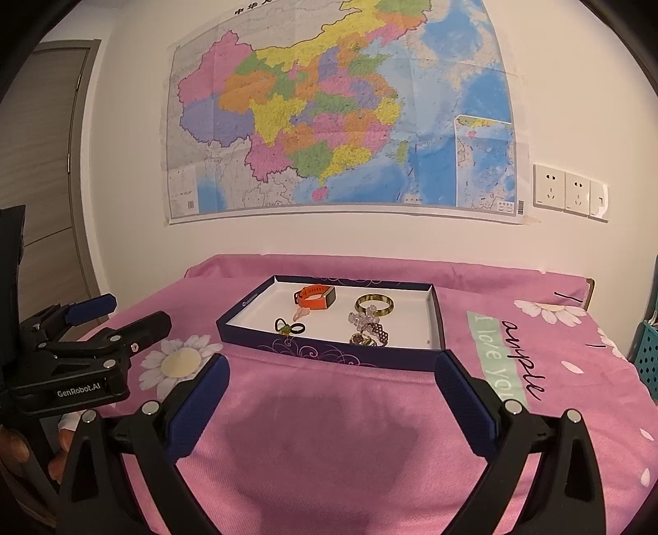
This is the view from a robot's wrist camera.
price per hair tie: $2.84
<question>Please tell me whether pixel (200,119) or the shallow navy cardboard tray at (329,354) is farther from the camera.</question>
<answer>Pixel (200,119).</answer>
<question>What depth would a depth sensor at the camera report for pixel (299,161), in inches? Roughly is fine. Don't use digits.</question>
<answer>Nineteen inches.</answer>
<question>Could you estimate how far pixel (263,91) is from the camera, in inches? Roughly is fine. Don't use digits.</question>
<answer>Seventeen inches.</answer>
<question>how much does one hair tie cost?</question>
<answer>one hair tie costs $2.84.</answer>
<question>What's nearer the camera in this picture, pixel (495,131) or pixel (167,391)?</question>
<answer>Pixel (167,391).</answer>
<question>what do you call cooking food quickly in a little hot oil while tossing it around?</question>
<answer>stir-frying or sautéing</answer>
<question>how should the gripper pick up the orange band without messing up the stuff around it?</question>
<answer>close gently on the band's sides and lift it straight up so it doesn't drag the nearby items.</answer>
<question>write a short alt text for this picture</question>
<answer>a robot gripper reaches toward a shallow tray of small accessories on a pink floral cloth, with a colorful map on the wall behind.</answer>
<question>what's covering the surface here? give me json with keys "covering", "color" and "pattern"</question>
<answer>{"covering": "cloth", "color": "pink", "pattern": "white flowers and lettering"}</answer>
